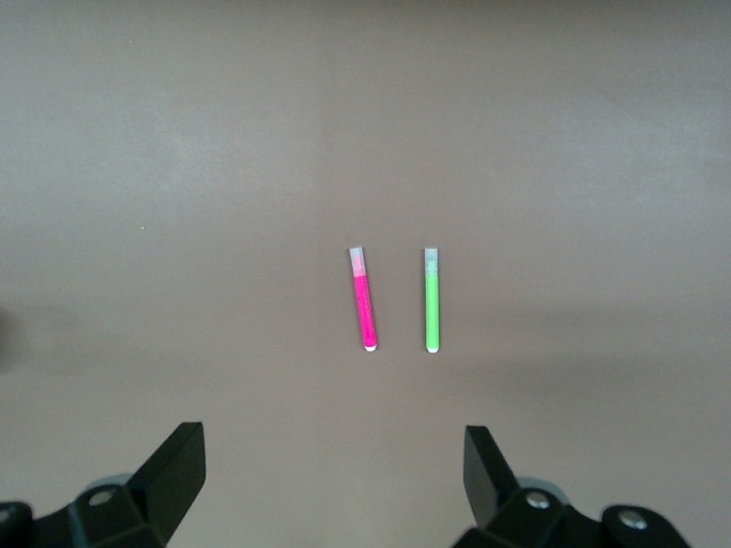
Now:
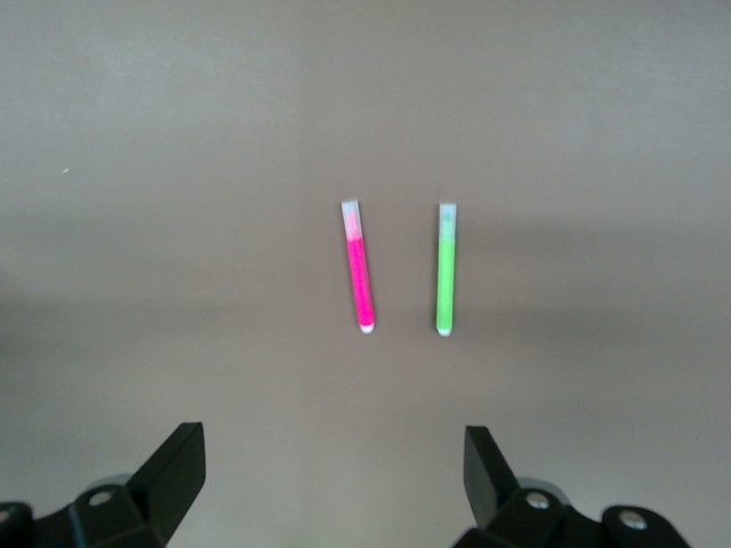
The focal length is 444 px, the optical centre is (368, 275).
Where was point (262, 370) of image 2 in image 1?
[285, 386]
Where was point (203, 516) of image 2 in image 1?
[230, 522]
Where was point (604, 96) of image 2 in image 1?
[543, 167]
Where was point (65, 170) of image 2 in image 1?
[142, 227]
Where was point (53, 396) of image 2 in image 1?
[112, 411]
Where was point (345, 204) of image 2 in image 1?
[352, 250]
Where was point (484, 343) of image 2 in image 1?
[466, 360]
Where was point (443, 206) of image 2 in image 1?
[428, 249]
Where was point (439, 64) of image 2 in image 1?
[420, 147]
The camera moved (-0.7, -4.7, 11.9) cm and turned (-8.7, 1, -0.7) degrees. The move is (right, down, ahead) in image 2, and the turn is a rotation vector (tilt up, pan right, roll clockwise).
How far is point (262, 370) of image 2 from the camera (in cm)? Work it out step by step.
Same point in image 1: (285, 386)
Lens distortion: small
Corrected for the turn = (285, 386) rotated by (8.7, -1, 0.7) degrees = (278, 316)
Parallax in y = 316 − 370 = -54 px
Pixels from centre = 316 − 275 = 41 px
Depth = (focal length × move down − pixels from centre × move ahead) ÷ parallax = (444 × (-4.7) − 41 × 11.9) ÷ (-54) = (-2086.8 − 487.9) ÷ (-54) = -2574.7 ÷ (-54) = 47.7 cm
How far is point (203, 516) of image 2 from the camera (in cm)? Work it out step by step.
Same point in image 1: (230, 522)
Lens distortion: small
Corrected for the turn = (230, 522) rotated by (8.7, -1, 0.7) degrees = (229, 439)
Parallax in y = 439 − 516 = -77 px
Pixels from centre = 439 − 275 = 164 px
Depth = (focal length × move down − pixels from centre × move ahead) ÷ parallax = (444 × (-4.7) − 164 × 11.9) ÷ (-77) = (-2086.8 − 1951.6) ÷ (-77) = -4038.4 ÷ (-77) = 52.4 cm
